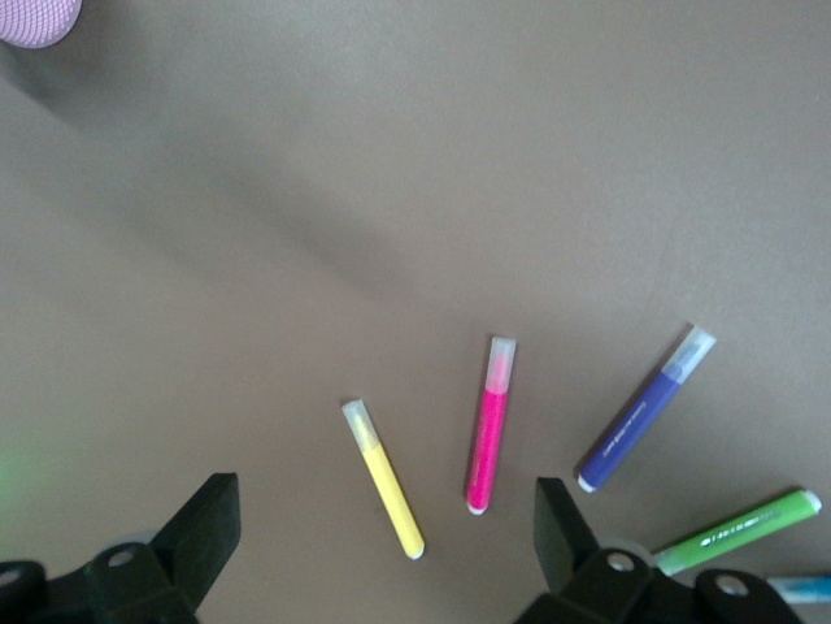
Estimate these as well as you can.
- Across the image, toward the yellow marker at (356, 415), which way does the pink marker at (495, 399) need to go? Left or right? Answer in JSON.
- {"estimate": "left"}
- In terms of horizontal position, is the gripper to the right of the blue marker at (696, 345)? Answer in JSON.
- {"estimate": false}
- In which vertical direction, as seen in the image, should the gripper move to get farther from the blue marker at (696, 345)? Answer in JSON.
- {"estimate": "down"}
